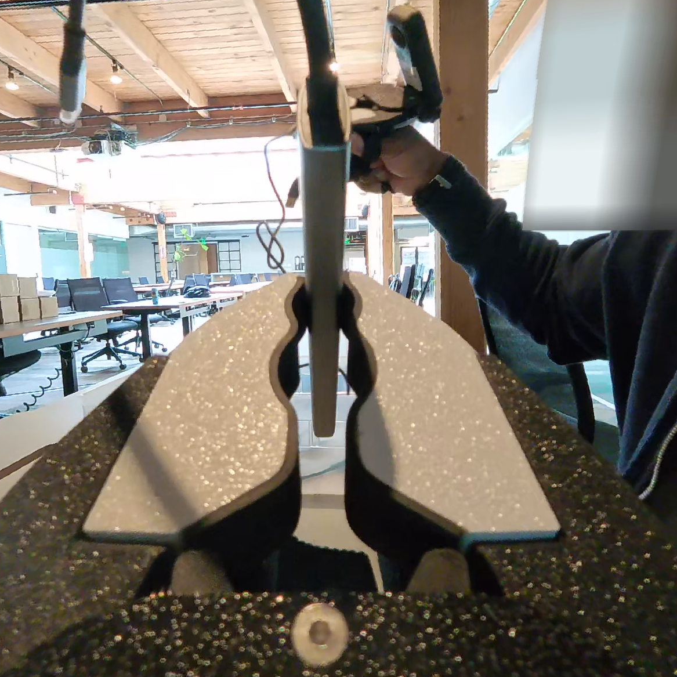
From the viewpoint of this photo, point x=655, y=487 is 0.35 metres away.
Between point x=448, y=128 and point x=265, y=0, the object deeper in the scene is point x=265, y=0.
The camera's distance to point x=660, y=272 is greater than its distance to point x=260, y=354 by 0.29 metres.
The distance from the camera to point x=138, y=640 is 0.05 metres.
